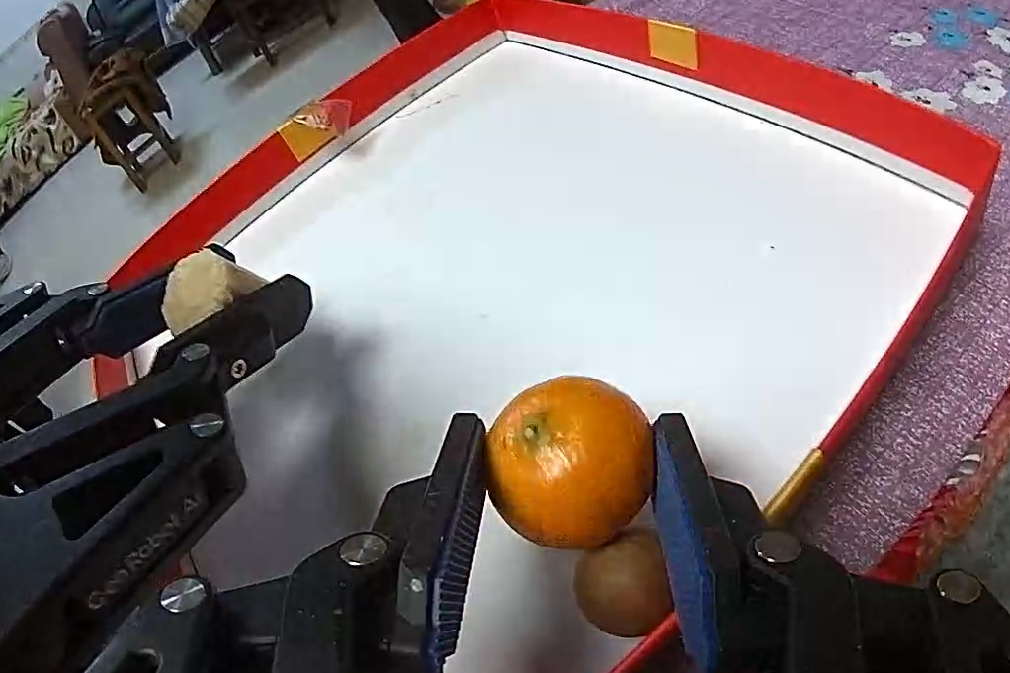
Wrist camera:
Is the orange @ (571, 466) under 20 mm across?
Answer:
no
Picture the camera frozen in place: which way must the red-rimmed white tray @ (725, 230) move to reach the horizontal centre of the image?
Answer:
left
As seen in the frame, should the orange @ (571, 466) be carried up or down to reach the red-rimmed white tray @ (725, 230)?
Answer:
up
Someone wants to drag the orange @ (571, 466) to the red-rimmed white tray @ (725, 230). Do they drag it right or left in the picture?
Answer:
right
Relative to where the brown round fruit @ (621, 582) is, is the red-rimmed white tray @ (725, 230) farther from the lens or closer to it?
Answer:
farther
